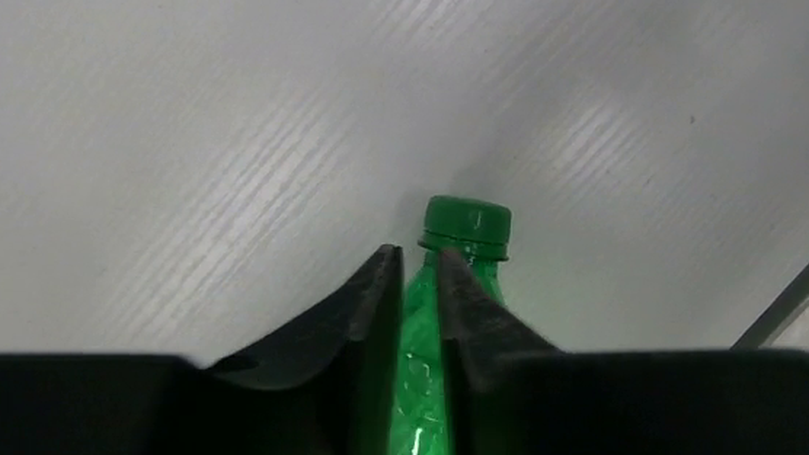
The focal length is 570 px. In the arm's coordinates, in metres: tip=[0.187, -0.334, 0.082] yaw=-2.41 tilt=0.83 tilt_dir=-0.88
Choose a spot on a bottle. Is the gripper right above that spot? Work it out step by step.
Bottle: pixel (469, 226)
Spot straight below the gripper: (413, 221)
Offset right in the picture ≈ 0.018 m
Offset up in the picture ≈ 0.002 m
Picture right, in the arm's axes = (cos(yaw), sin(yaw)) = (cos(-2.41), sin(-2.41)) = (-0.744, -0.668)
Picture up, in the arm's axes = (-sin(yaw), cos(yaw)) = (0.668, -0.744)
Move = offset right * picture right + offset up * picture up = 0.018 * (-0.744, -0.668) + 0.002 * (0.668, -0.744) = (-0.012, -0.014) m
Target = tip + move = (0.187, -0.334) + (-0.012, -0.014) = (0.175, -0.348) m
Distance to move = sqrt((-0.012)^2 + (-0.014)^2) = 0.018 m
Lined up (within 0.02 m)? 0.018 < 0.02, so yes
